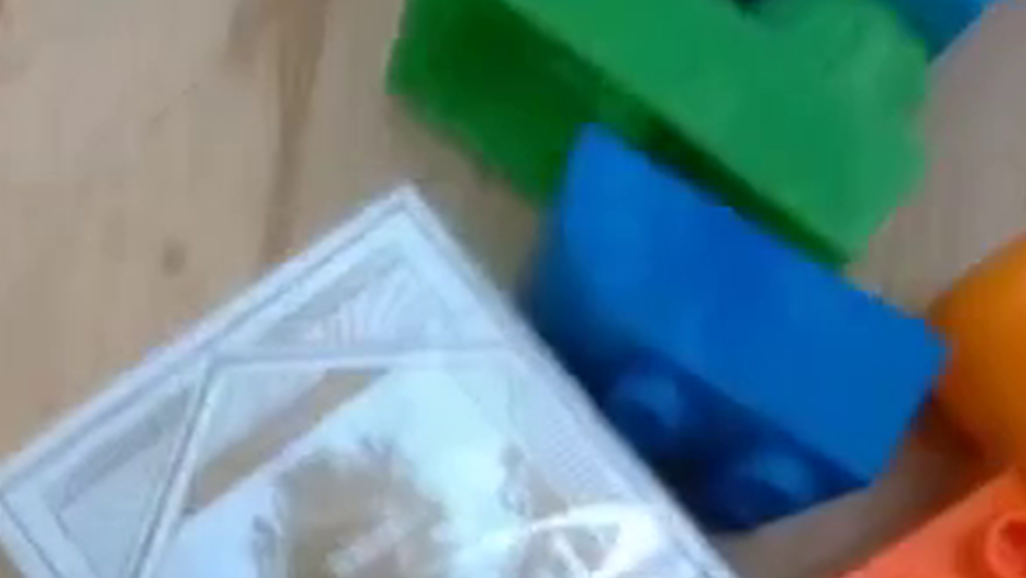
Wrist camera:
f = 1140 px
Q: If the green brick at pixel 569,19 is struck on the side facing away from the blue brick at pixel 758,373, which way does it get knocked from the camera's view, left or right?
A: Right
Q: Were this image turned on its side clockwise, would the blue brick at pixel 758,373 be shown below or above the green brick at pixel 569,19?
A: Below
